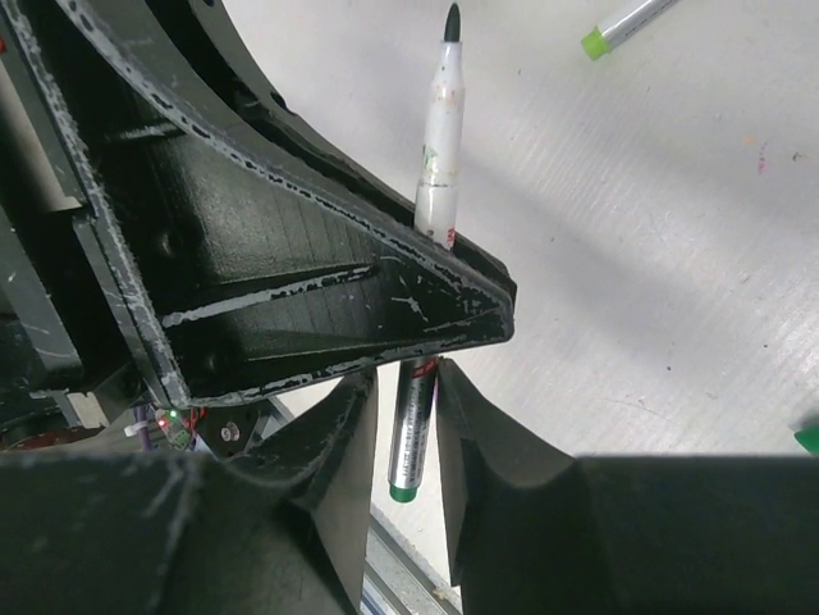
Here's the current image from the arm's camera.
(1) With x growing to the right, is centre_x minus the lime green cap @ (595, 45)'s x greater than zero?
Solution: No
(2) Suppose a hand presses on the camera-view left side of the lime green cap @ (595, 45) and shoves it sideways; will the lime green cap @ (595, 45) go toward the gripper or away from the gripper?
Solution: Away from the gripper
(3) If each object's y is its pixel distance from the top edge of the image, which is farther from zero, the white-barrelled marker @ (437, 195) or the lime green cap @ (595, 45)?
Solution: The white-barrelled marker
